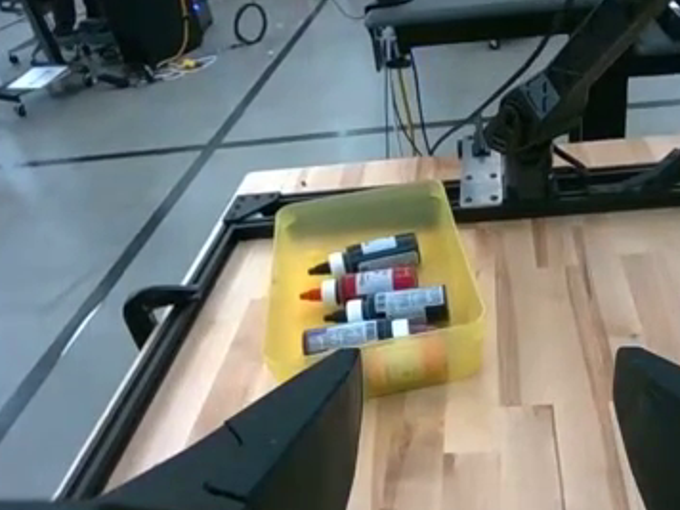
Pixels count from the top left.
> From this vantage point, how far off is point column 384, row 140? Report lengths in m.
2.959 m
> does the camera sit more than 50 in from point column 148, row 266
yes
